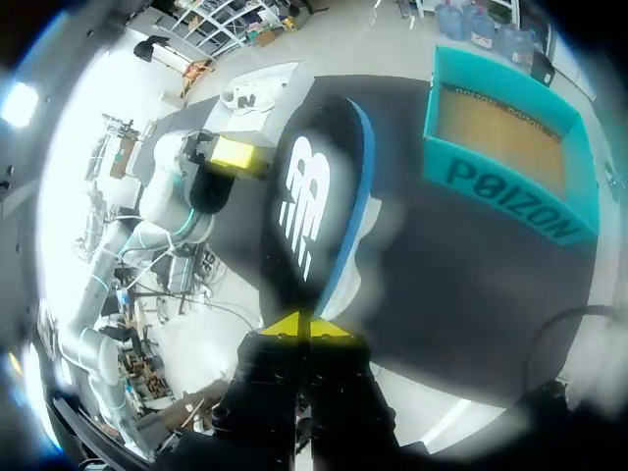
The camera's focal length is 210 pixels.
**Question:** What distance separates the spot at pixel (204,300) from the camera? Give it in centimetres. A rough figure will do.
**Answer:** 187

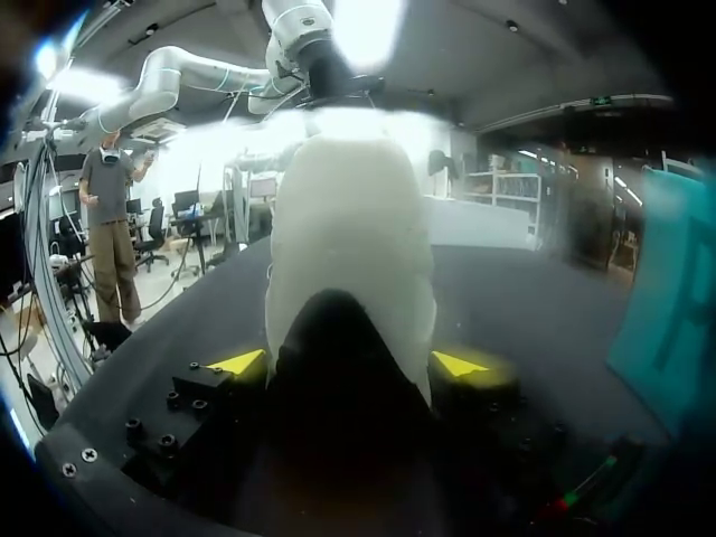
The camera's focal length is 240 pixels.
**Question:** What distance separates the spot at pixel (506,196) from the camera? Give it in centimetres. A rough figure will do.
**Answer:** 326

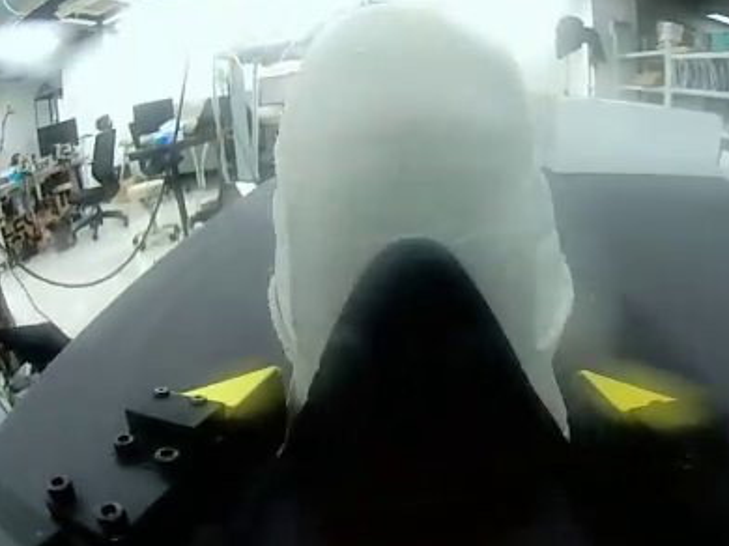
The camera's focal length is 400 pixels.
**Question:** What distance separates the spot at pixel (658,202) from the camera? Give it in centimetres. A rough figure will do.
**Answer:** 30

